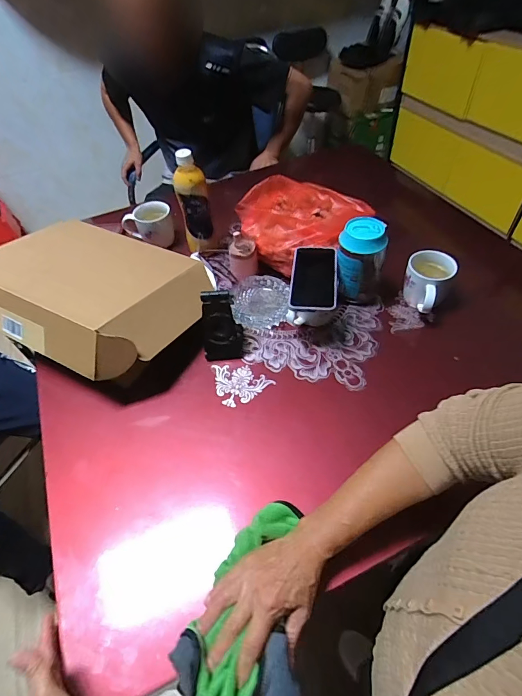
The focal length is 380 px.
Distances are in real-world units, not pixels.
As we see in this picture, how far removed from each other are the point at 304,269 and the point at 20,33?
193.6cm

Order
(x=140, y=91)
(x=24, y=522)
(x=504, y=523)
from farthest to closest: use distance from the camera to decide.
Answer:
(x=140, y=91), (x=24, y=522), (x=504, y=523)

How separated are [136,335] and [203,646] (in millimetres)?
401

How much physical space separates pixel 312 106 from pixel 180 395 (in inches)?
80.92

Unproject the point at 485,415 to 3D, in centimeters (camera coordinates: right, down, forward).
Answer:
(21.5, 6.4, 36.6)

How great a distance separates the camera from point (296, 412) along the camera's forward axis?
0.604m

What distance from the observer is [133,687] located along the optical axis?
0.400 metres

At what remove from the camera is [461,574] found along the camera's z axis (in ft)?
0.900

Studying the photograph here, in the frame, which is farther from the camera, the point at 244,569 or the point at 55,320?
the point at 55,320

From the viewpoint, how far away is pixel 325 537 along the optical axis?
1.397ft

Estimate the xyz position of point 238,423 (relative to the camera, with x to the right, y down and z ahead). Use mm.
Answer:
(-35, 117, 595)

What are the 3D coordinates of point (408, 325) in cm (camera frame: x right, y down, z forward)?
(26.7, -4.1, 69.7)

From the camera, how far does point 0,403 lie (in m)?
0.986

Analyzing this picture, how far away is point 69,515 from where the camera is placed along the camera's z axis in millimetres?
516

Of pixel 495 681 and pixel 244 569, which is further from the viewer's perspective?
pixel 244 569

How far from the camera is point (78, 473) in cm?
54.8

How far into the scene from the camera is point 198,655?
0.388 m

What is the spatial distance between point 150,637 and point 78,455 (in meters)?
0.262

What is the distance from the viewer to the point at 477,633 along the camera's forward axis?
0.777ft

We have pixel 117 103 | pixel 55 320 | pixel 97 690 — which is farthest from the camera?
pixel 117 103

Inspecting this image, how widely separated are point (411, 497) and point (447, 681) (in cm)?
19.6

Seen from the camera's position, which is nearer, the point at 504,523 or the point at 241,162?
the point at 504,523

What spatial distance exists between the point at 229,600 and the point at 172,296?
1.466 ft
